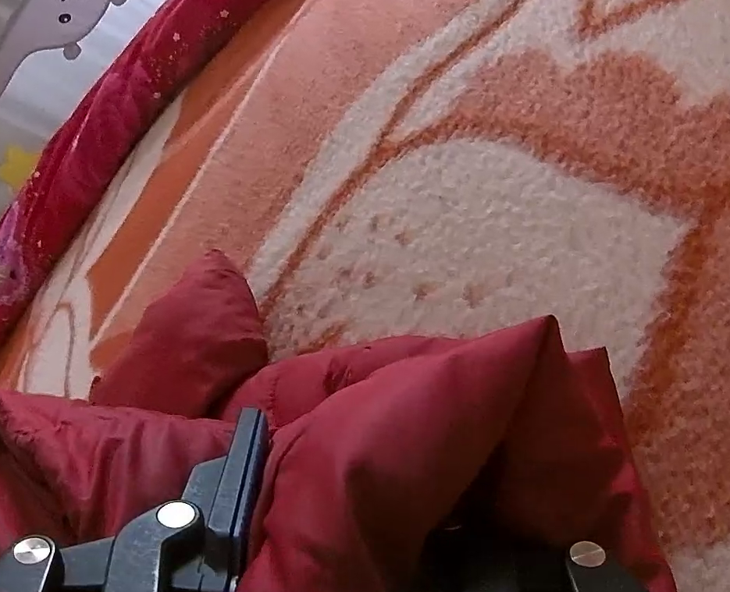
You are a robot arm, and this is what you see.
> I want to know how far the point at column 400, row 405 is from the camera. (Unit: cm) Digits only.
8.3
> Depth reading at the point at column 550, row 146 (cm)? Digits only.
18.3
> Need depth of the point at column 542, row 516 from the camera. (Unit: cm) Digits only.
8.1
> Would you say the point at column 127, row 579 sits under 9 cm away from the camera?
yes
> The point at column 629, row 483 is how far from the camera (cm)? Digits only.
8.6
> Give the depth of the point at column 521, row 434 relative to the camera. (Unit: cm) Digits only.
8.2
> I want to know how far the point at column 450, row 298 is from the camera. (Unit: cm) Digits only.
18.6
